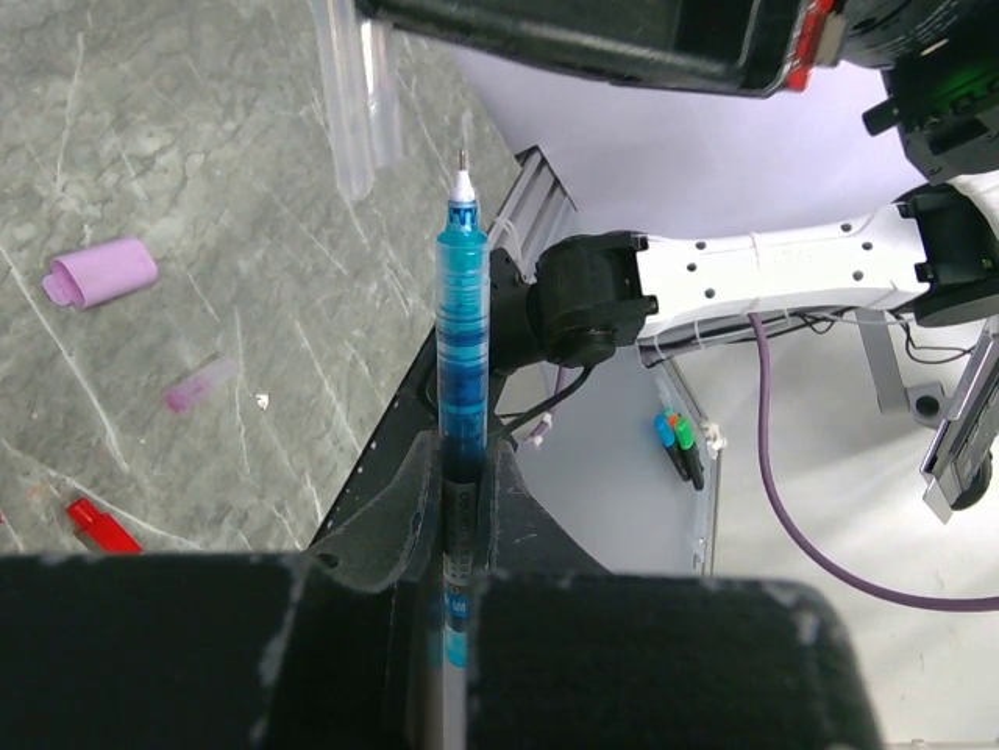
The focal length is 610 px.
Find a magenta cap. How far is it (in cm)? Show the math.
Position in the image: (88, 277)
Edge pixels: (90, 248), (107, 300)
Apparent size = sqrt((107 - 90)**2 + (300 - 248)**2) = 55 px
Real size ~ 2.4 cm
Depth = focal length * real size / apparent size = 610 * 2.4 / 55 = 26.6 cm
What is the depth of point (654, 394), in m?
0.812
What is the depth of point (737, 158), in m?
0.647
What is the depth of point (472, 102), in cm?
61.6
